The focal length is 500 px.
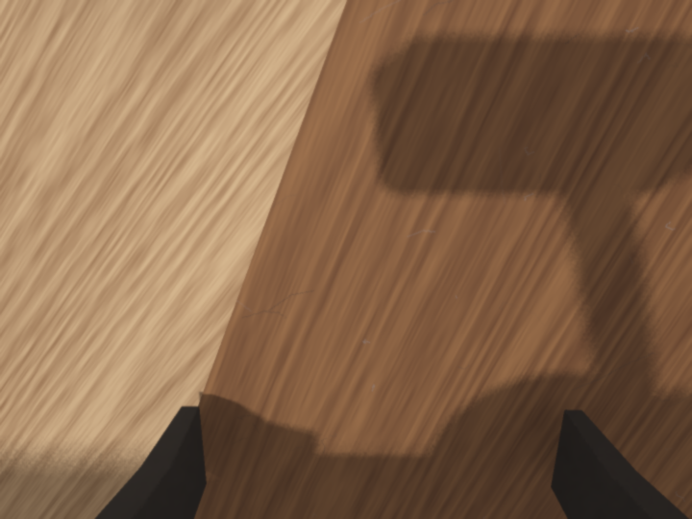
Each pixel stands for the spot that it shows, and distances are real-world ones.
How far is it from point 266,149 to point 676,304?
103 mm

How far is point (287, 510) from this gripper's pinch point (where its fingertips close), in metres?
0.037

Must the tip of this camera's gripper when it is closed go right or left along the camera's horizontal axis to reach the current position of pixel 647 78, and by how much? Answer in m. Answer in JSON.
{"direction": "right", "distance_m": 0.054}

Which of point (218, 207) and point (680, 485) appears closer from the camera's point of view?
point (218, 207)

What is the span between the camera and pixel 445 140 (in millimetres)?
109

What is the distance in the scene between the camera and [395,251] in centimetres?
11.7

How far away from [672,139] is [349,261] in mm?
75

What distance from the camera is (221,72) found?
10.5cm

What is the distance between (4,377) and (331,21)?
4.68 inches

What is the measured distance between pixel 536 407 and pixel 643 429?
30 mm

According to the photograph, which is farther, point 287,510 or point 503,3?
point 287,510

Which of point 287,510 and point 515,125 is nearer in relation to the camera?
point 515,125

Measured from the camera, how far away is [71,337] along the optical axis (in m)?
0.125

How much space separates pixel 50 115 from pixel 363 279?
7.7 centimetres

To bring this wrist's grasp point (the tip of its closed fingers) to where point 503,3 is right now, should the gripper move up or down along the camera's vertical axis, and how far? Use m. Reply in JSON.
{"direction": "up", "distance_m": 0.099}

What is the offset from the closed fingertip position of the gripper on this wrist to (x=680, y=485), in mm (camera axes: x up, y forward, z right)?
(-14, 11, 83)

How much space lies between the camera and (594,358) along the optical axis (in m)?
0.125

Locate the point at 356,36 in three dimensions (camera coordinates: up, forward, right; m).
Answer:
(0.045, 0.102, 0.002)

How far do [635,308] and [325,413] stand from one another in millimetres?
81

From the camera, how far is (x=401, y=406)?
13.0cm

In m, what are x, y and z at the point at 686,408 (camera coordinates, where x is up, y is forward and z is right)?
(-0.039, 0.130, 0.088)

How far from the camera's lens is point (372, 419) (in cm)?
13.1

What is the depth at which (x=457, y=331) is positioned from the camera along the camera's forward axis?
0.404 ft

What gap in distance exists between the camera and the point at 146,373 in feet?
0.422

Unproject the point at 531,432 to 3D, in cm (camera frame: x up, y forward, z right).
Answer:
(-4.6, 13.3, 4.9)
